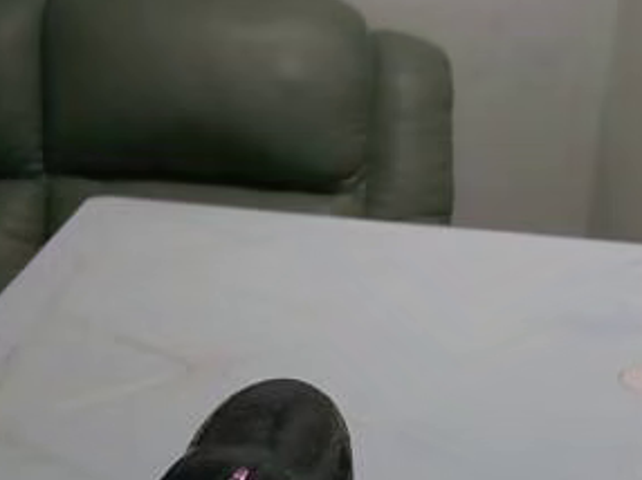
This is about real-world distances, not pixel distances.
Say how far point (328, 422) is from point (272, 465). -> I get 1.8 cm.
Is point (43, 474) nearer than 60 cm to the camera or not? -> yes
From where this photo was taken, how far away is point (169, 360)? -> 48.5 cm or so.
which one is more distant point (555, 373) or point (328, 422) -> That would be point (555, 373).
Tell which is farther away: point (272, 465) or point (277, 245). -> I'd go with point (277, 245).
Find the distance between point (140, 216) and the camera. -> 89.2 cm or so.
